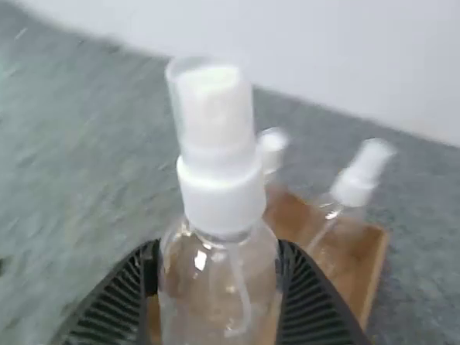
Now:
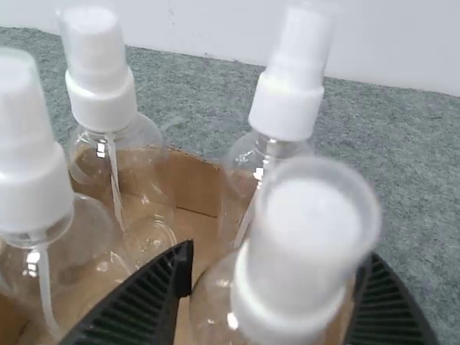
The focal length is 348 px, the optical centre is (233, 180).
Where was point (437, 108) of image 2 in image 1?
out of view
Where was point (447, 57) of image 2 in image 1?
out of view
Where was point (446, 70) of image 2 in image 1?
out of view
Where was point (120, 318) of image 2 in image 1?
on the gripper
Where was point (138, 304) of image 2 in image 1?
on the gripper
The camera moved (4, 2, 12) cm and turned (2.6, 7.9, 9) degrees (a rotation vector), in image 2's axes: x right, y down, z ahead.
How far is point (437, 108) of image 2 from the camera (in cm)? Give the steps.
Match in image 1: out of view, so can't triangulate
Estimated depth ≈ 30.9 cm
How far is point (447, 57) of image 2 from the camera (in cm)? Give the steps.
Match in image 1: out of view, so can't triangulate
Estimated depth ≈ 30.7 cm
